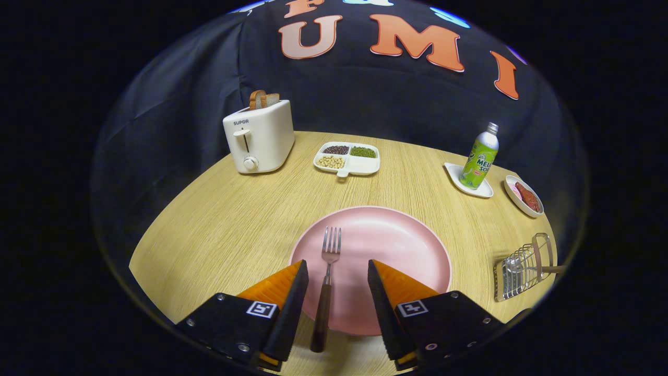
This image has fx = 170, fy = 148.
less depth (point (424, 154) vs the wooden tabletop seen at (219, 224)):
The wooden tabletop seen at (219, 224)
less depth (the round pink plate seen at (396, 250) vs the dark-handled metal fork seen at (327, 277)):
The dark-handled metal fork
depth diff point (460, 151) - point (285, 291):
44.7 cm
